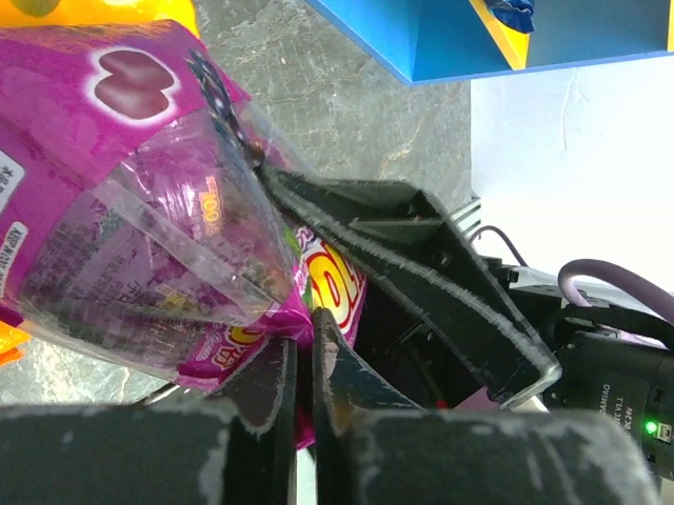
1. What is the depth value of the surface at <538, 25>?
0.490 meters
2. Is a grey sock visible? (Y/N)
N
3. Tell me the distance between the camera and the purple candy bag at <101, 210>.
0.102 meters
